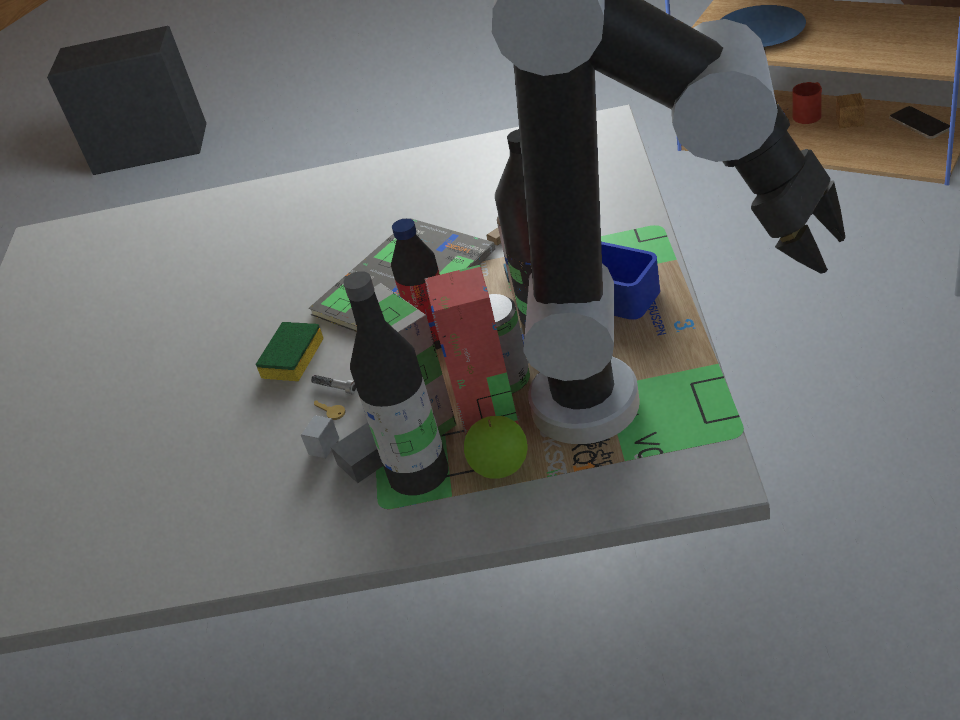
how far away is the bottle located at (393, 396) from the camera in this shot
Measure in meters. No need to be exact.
1.3m
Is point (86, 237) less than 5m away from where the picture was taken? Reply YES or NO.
YES
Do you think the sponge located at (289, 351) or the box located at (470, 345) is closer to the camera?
The box
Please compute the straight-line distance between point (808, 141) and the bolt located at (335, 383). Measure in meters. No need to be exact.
1.8m
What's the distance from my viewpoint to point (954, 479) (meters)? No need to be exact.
2.1m
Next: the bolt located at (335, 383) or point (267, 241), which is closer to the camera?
The bolt located at (335, 383)
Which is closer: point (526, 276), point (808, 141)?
Point (526, 276)
